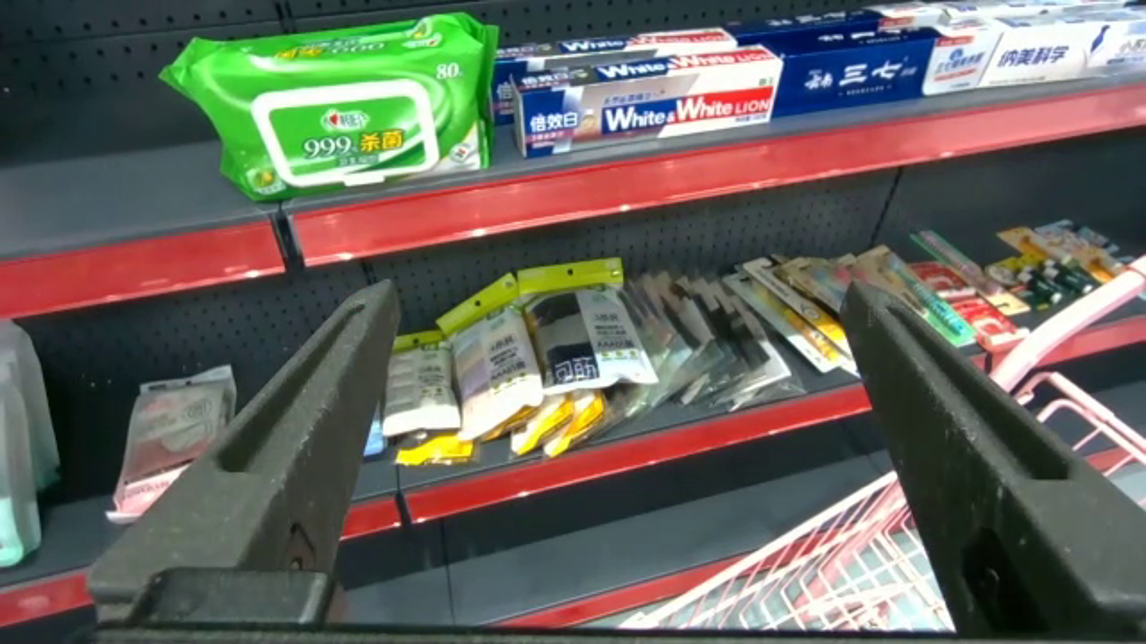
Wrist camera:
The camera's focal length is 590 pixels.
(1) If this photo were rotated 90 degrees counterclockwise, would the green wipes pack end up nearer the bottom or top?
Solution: bottom
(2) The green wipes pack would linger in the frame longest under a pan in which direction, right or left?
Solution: left
